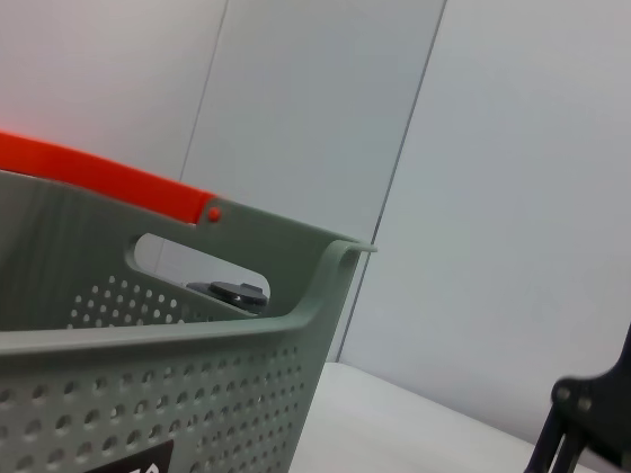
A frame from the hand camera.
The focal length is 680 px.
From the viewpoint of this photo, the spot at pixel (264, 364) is 286 millimetres away.
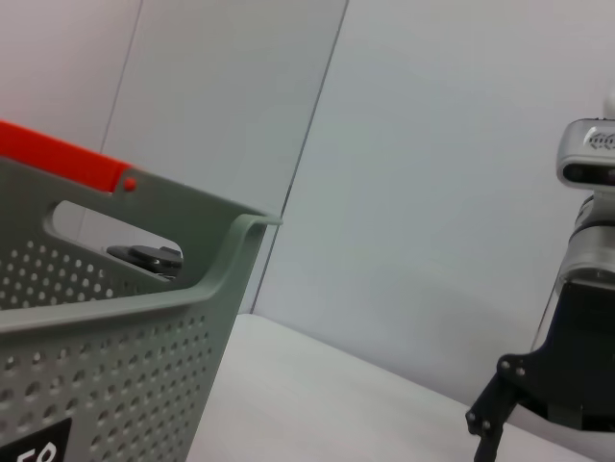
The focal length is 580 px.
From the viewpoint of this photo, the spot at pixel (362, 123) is 844 millimetres away.
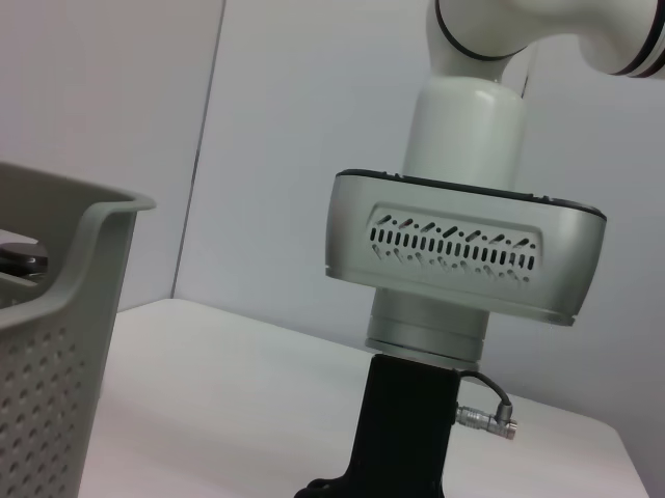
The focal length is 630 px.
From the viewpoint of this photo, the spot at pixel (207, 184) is 847 millimetres away.
